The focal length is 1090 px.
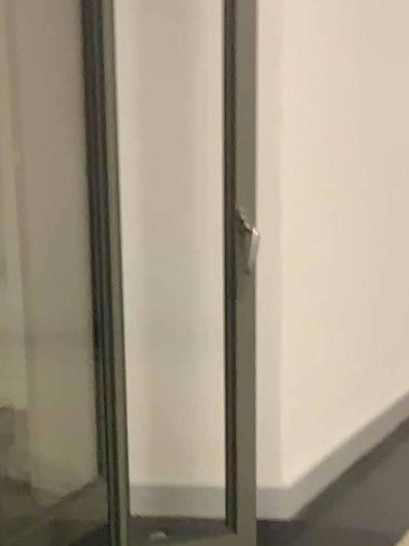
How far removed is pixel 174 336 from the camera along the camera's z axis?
367 cm

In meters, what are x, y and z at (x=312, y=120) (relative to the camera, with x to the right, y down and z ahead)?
(0.37, -0.52, 3.87)

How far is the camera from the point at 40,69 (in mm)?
3594

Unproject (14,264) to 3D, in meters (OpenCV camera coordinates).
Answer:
(-0.66, -0.03, 3.77)

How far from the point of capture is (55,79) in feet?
11.7

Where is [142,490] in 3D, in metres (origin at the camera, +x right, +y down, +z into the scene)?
(-0.21, 0.74, 3.66)

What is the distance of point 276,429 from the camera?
3.77 meters

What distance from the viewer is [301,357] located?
3941mm

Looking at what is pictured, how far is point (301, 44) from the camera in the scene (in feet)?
12.4

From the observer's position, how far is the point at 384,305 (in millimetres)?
4646

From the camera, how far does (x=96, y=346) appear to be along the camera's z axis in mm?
2923

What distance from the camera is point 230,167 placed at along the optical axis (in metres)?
3.03
